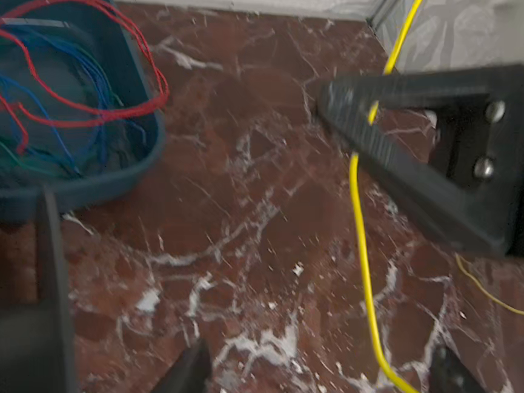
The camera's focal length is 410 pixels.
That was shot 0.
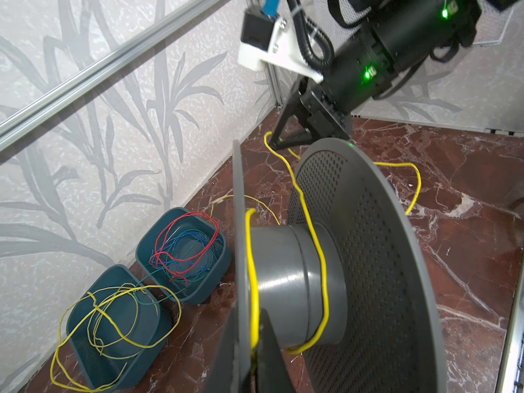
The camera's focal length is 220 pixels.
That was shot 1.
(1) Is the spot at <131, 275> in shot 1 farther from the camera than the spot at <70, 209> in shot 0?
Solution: yes
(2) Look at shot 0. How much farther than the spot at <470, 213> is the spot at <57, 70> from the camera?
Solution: 12.8 inches
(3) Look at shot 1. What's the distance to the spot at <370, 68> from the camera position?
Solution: 8.2 inches
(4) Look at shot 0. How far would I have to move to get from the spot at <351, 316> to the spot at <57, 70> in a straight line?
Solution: 16.0 inches
